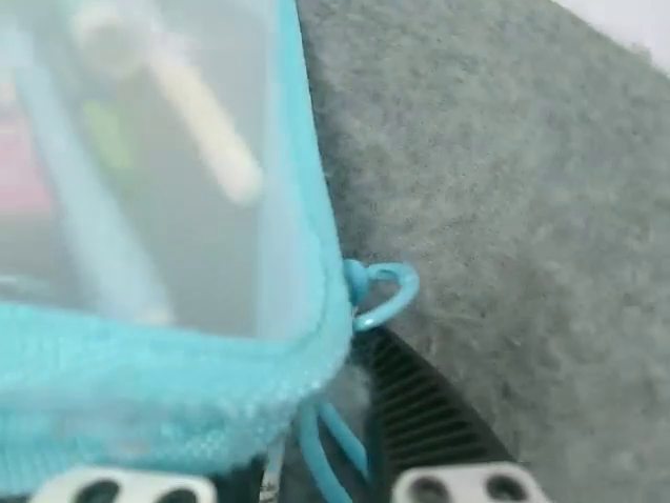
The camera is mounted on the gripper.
I need to know: is point (x=408, y=227) over 7cm from the camera? Reply YES or NO. YES
please estimate depth for point (x=524, y=224) 18.6cm
Could you estimate how far point (x=490, y=345) is from the camera? 15.7cm
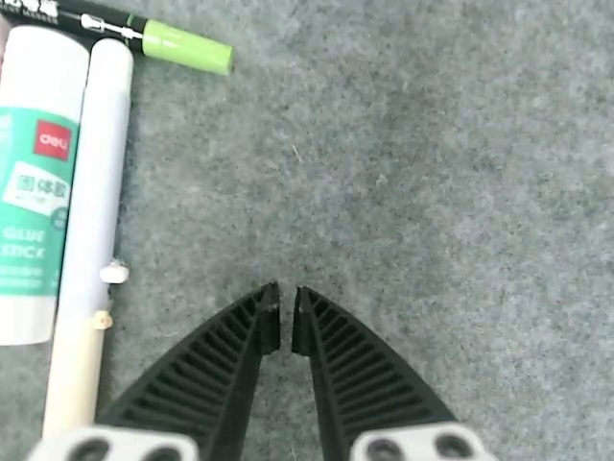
I need to know: is point (x=594, y=351) over 40cm from the camera? Reply YES or NO. NO
please estimate depth for point (x=164, y=163) 16.2cm
Could you estimate how far point (x=396, y=310) is from the camera? 16.9cm
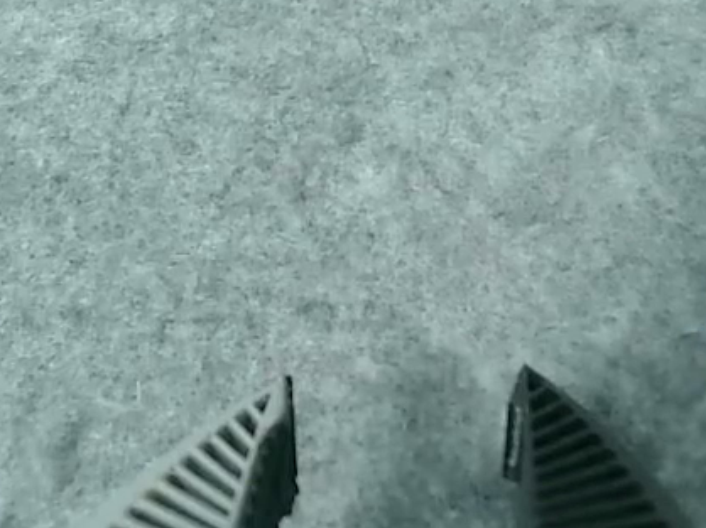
I need to know: is point (x=151, y=208) over 8.1cm from the camera? Reply YES or NO. YES
please estimate depth for point (x=122, y=515) 9.3cm
Could you estimate how far point (x=348, y=169) is from the camera? 17.9cm
